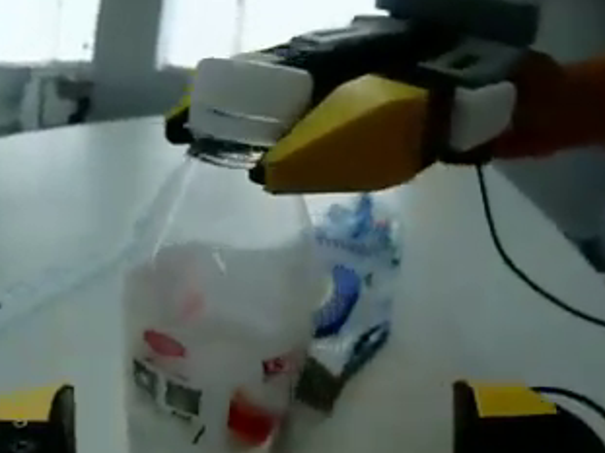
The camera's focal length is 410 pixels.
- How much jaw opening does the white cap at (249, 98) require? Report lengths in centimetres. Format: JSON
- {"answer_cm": 2.8}
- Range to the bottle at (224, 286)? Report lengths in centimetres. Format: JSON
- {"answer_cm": 10.3}
